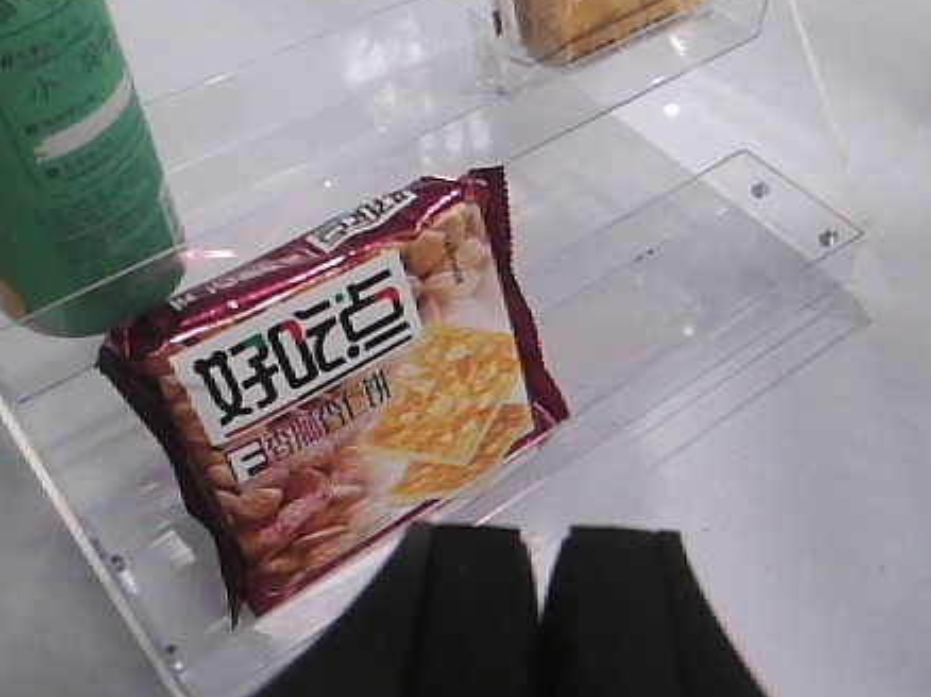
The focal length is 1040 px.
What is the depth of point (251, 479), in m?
0.342
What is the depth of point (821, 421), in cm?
45.3
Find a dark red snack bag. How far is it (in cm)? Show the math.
Pixel: (328, 389)
Edge pixels: (178, 477), (518, 289)
Span in the image = √((518 - 178)² + (477 - 289)²) = 389 px
True span ≈ 13.6 cm
Distance from the camera = focal length · true span / span in the image = 1040 · 13.6 / 389 = 36.4 cm
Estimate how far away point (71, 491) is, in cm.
42.6
